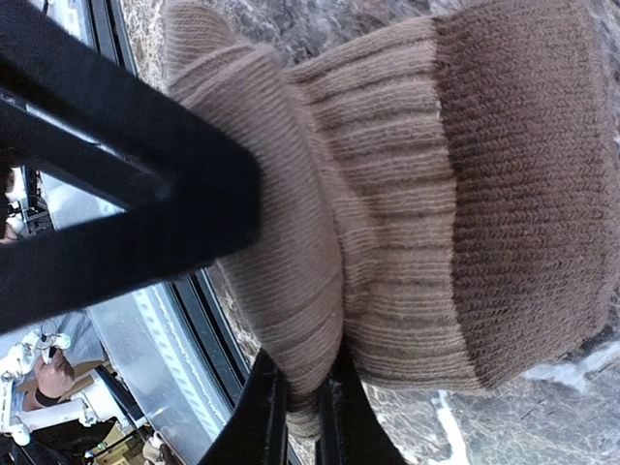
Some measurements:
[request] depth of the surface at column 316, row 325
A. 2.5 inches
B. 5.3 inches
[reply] A
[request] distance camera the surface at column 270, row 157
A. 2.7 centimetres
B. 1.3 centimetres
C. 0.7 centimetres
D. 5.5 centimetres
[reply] D
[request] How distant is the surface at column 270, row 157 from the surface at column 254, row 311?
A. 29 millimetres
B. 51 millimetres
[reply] A
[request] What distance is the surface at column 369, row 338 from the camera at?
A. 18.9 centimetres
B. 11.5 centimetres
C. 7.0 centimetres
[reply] C
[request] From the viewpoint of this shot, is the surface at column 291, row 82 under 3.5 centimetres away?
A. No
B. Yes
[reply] A
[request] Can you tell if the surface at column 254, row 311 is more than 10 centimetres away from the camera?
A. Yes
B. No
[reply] B
